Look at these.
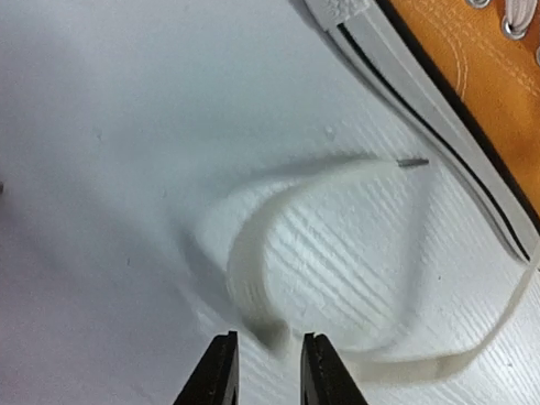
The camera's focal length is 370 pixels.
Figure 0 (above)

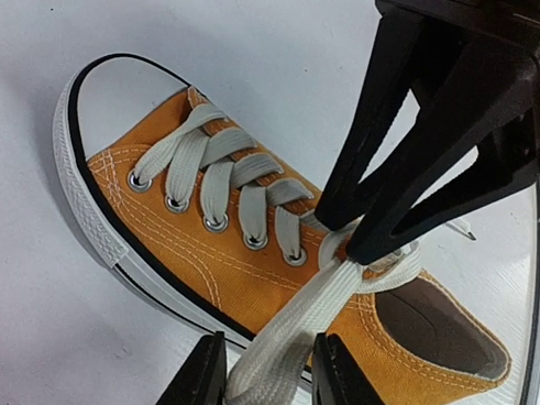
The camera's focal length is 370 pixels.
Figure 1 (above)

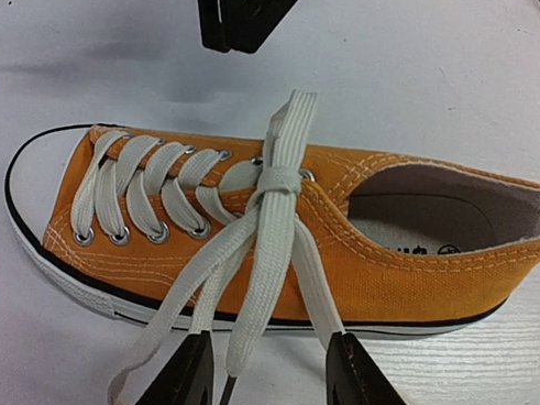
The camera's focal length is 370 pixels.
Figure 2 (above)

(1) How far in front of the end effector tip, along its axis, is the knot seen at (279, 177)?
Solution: 4cm.
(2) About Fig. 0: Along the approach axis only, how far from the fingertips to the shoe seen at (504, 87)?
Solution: 5cm.
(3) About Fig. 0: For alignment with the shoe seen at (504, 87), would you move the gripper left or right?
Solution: Right.
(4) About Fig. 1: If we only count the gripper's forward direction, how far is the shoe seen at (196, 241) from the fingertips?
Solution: 5cm.
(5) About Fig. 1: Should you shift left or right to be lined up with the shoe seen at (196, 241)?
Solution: Left.
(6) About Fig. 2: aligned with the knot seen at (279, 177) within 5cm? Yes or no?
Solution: Yes.
